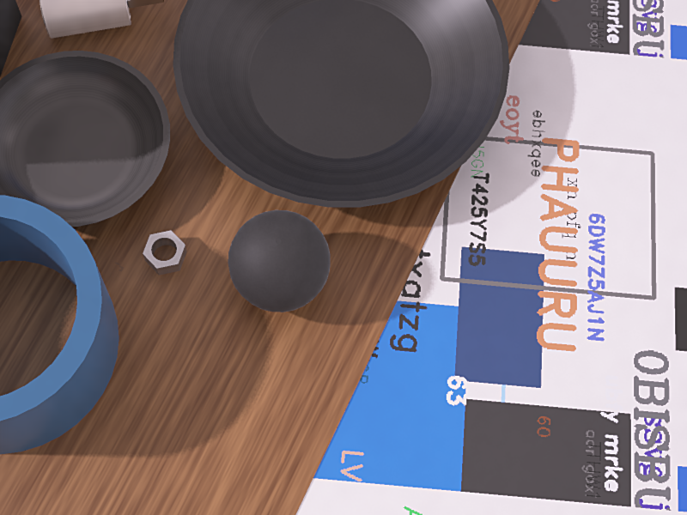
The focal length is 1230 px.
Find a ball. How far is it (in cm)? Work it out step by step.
Pixel: (279, 261)
Edges: (279, 210), (279, 312)
Size in the image = 312 - 210 = 102 px
True size ~ 4.2 cm
Depth = focal length * true size / size in the image = 1230 * 4.2 / 102 = 50.6 cm
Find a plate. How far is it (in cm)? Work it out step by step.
Pixel: (342, 92)
Edges: (181, 103), (502, 103)
Size in the image = 502 - 181 = 321 px
True size ~ 14.1 cm
Depth = focal length * true size / size in the image = 1230 * 14.1 / 321 = 54.0 cm
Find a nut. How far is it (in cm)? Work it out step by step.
Pixel: (161, 241)
Edges: (144, 257), (185, 248)
Size in the image = sqrt((185 - 144)**2 + (257 - 248)**2) = 42 px
True size ~ 1.8 cm
Depth = focal length * true size / size in the image = 1230 * 1.8 / 42 = 52.7 cm
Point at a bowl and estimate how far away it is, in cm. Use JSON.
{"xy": [81, 135], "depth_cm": 55.5}
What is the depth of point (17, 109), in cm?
55.4
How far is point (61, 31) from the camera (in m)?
0.568
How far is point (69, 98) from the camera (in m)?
0.561
